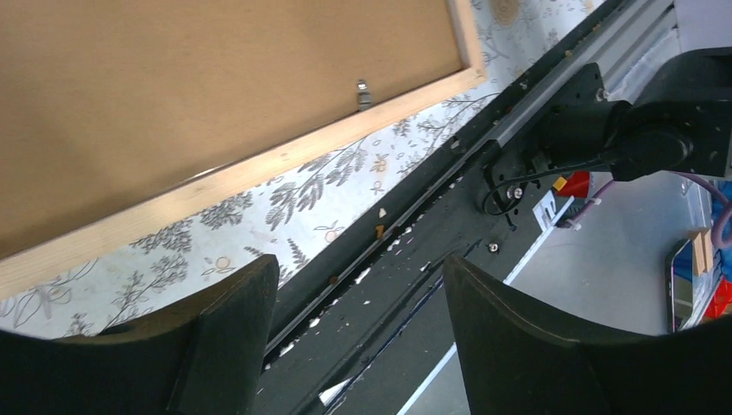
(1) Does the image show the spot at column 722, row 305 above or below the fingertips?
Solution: below
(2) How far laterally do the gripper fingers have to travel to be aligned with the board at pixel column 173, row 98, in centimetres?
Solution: left by 10.3cm
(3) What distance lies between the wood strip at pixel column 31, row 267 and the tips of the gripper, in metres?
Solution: approx. 0.157m
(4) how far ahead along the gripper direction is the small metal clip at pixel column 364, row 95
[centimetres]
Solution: approx. 14.6cm
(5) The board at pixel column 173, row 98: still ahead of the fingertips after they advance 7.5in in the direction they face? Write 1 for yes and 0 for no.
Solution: 0
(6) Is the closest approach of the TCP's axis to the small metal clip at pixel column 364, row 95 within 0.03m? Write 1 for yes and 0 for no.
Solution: 1
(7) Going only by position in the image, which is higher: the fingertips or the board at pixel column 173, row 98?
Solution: the board at pixel column 173, row 98
